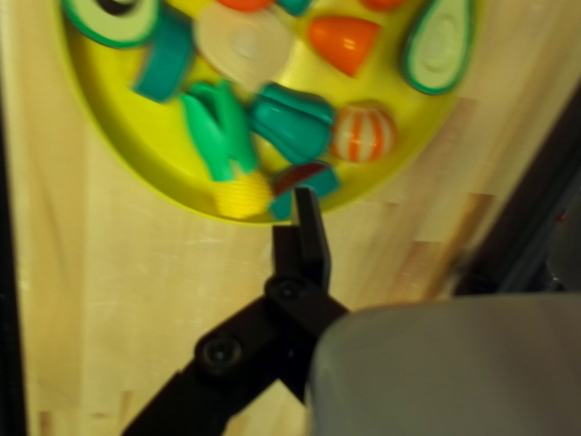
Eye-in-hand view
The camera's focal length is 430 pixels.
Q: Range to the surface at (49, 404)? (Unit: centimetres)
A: 36.5 cm
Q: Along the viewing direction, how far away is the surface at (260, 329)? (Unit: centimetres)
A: 9.9 cm
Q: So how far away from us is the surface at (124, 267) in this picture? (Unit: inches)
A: 12.4 in
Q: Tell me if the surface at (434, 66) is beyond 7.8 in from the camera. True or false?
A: True
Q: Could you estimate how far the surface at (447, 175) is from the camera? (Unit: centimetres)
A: 37.8 cm
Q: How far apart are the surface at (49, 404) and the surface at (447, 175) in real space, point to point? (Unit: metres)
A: 0.402 m
